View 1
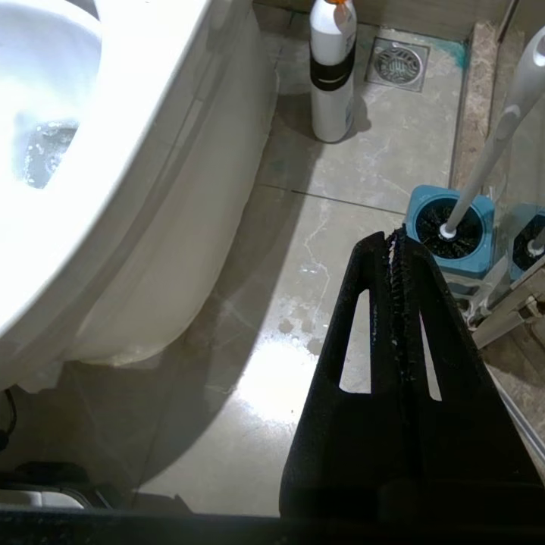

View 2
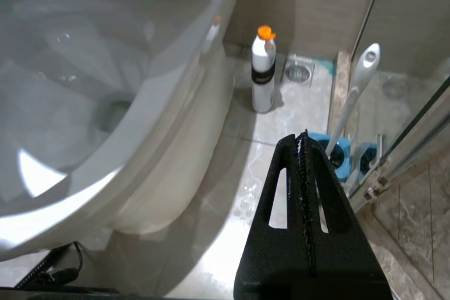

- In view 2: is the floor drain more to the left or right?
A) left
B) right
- B
